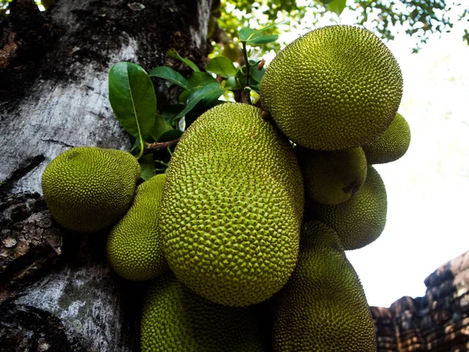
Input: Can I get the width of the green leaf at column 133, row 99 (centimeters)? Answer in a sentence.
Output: The green leaf at column 133, row 99 is roughly 8.1 cm across.
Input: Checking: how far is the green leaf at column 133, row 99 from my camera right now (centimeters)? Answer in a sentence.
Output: Seen from the camera, the green leaf at column 133, row 99 lies at a depth of 105.6 cm.
